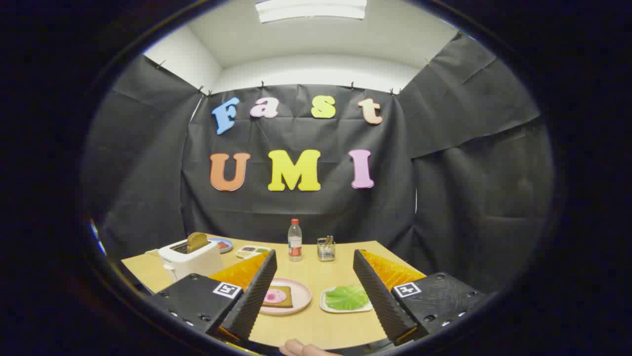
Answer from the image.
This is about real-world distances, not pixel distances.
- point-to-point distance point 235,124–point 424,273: 192 cm
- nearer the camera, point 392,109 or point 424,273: Point 424,273
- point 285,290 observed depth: 36 cm
